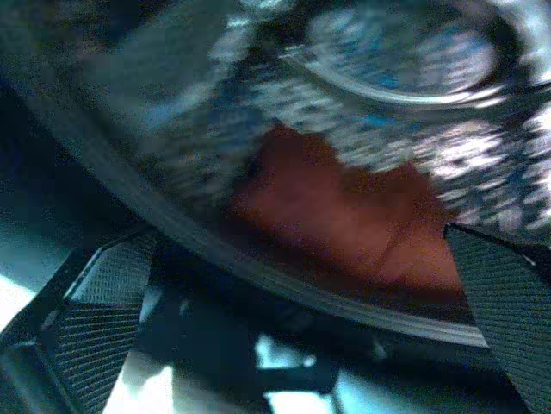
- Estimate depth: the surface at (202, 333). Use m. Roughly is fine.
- It's 0.19 m away.
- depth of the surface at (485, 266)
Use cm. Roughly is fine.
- It's 9 cm away.
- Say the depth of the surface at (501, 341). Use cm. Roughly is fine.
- Close to 8 cm.
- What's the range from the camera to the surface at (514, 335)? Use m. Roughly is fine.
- Looks like 0.08 m.
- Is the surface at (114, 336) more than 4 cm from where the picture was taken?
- yes
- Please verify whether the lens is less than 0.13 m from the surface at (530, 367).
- yes
